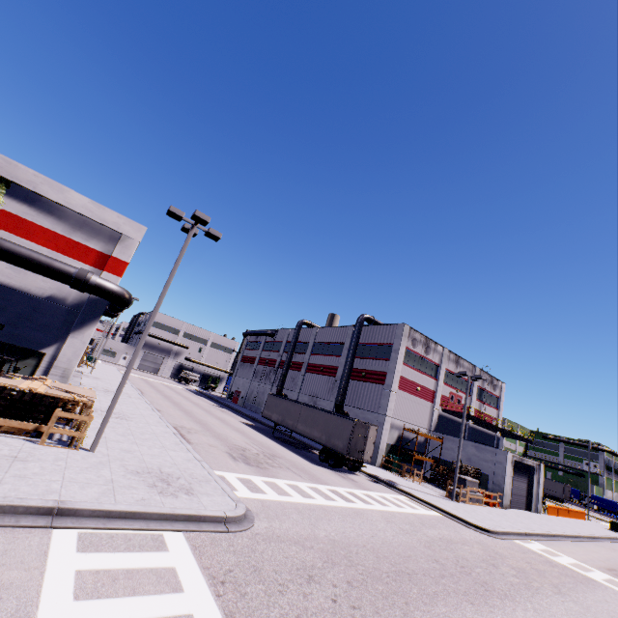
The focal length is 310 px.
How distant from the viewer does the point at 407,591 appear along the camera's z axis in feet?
28.3

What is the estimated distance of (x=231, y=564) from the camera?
739 cm

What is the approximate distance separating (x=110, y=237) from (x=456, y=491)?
30.5 m

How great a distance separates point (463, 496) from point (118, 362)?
3015 inches

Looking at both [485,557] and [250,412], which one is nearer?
[485,557]

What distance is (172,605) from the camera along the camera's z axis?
5586mm

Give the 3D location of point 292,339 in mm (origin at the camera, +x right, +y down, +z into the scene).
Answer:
(-2642, 4756, 48312)

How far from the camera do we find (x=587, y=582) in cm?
1446

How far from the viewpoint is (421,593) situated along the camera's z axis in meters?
8.77

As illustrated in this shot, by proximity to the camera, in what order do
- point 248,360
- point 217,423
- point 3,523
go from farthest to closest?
point 248,360 → point 217,423 → point 3,523

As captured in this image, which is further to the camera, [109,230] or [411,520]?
[109,230]

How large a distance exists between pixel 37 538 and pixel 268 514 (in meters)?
6.90

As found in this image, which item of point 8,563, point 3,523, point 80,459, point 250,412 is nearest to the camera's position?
point 8,563

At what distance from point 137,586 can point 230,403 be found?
52.6m

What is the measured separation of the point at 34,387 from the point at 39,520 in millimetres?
5374

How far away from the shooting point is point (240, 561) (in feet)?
25.1

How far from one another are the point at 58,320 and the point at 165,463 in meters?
10.2

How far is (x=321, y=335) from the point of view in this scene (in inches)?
1810

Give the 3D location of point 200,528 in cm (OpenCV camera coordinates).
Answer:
(-298, 603, 848)

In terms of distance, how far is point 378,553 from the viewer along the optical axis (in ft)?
34.7

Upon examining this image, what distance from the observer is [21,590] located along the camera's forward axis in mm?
4969

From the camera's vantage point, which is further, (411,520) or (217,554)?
(411,520)

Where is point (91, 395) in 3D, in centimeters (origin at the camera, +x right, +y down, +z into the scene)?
(-872, 346, 1237)
